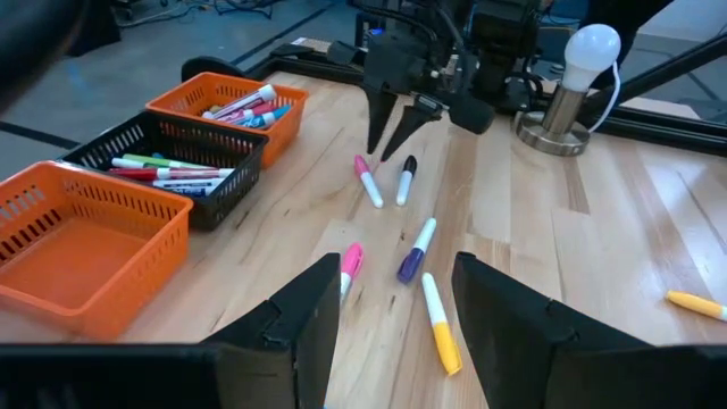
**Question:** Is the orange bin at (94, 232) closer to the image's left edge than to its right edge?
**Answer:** Yes.

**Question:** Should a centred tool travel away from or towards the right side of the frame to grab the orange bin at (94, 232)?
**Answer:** Away from.

